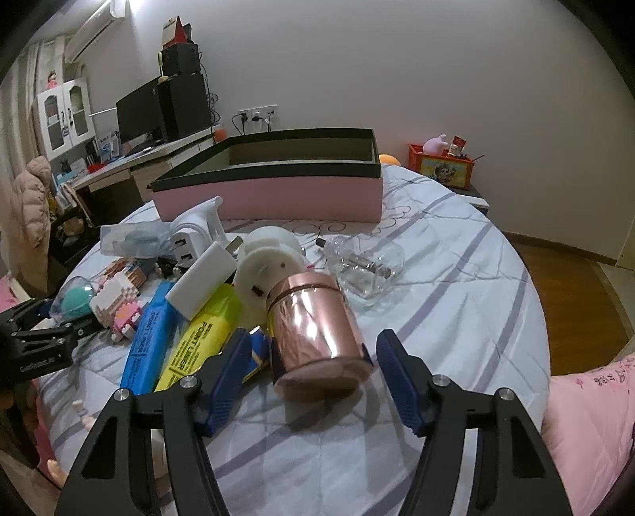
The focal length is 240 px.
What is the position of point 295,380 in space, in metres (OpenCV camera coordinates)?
(-0.007, 0.045, 0.094)

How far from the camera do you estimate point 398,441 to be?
0.088 metres

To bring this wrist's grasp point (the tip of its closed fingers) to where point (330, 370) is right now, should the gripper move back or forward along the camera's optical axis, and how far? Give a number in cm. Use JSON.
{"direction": "back", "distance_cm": 3.6}

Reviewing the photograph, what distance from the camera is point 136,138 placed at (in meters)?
1.287

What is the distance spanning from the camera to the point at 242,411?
107mm

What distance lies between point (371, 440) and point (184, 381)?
8.4 cm

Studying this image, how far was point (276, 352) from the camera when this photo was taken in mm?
103

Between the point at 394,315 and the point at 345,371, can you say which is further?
the point at 394,315

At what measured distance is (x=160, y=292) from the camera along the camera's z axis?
162mm

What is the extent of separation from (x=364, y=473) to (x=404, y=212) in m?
0.236

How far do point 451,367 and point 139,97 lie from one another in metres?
1.882

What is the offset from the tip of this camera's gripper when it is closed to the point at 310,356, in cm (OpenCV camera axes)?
(-0.2, -0.4, -3.8)

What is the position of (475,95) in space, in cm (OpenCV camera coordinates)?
(89.2, -96.4, 84.7)

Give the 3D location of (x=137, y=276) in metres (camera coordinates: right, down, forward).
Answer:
(-0.162, 0.005, 0.186)

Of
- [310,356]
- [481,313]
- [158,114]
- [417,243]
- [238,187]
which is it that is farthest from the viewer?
[158,114]

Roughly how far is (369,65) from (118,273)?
1.378 metres

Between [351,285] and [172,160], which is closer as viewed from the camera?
[351,285]

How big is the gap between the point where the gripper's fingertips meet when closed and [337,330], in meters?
0.033

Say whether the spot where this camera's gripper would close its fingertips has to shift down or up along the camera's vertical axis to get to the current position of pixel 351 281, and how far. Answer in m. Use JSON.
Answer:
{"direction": "up", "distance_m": 0.030}

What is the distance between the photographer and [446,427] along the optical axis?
0.050 metres

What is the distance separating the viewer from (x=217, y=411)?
0.213ft

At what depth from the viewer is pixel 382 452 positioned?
85mm

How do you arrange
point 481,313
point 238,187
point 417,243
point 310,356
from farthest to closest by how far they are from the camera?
1. point 238,187
2. point 417,243
3. point 481,313
4. point 310,356

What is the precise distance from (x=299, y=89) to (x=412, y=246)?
4.287ft

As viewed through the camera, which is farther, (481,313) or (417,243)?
(417,243)

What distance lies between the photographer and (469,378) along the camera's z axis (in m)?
0.105

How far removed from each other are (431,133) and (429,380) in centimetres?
143.0
